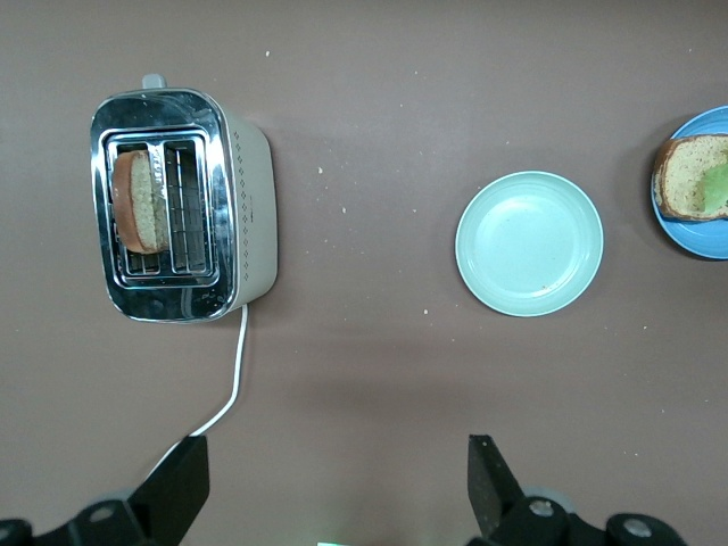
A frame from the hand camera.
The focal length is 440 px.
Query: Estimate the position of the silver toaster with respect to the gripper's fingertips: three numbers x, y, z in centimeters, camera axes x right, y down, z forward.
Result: (-15.1, -17.8, 28.9)
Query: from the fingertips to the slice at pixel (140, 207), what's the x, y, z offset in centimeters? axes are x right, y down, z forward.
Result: (-21.4, -13.1, 26.7)
